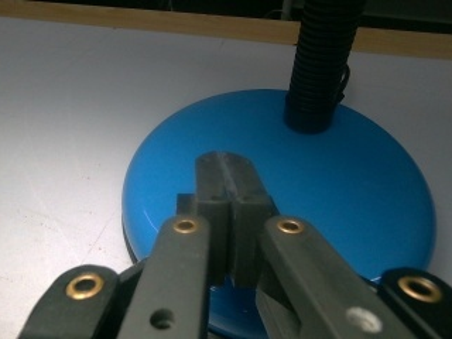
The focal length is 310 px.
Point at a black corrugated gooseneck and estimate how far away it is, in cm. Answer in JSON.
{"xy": [329, 16], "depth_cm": 12.0}
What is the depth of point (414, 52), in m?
0.283
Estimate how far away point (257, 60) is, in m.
0.257
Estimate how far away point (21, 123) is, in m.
0.220
